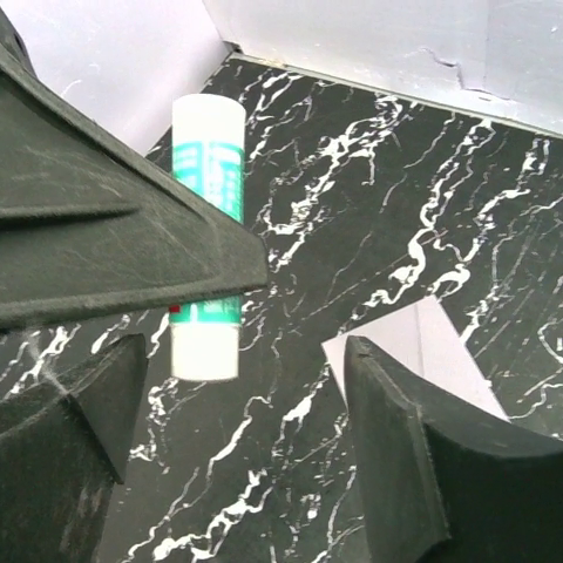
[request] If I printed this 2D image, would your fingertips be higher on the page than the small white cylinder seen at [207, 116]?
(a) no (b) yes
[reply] a
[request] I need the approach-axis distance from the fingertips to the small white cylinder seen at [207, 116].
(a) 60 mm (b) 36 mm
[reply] b
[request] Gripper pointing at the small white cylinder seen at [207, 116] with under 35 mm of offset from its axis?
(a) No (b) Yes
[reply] a
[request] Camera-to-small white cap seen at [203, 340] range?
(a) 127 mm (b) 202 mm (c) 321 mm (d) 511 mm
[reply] a
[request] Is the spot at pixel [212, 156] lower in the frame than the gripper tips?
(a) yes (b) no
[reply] b
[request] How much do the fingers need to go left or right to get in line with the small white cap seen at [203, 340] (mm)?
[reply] left 8 mm
